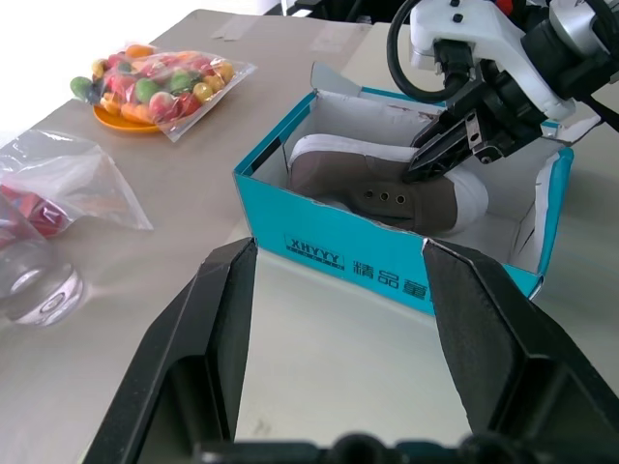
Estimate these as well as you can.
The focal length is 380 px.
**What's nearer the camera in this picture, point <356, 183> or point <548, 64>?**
point <548, 64>

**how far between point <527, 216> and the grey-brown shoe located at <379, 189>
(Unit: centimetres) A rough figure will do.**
12cm

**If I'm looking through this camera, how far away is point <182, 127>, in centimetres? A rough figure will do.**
41cm

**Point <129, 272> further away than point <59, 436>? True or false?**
true

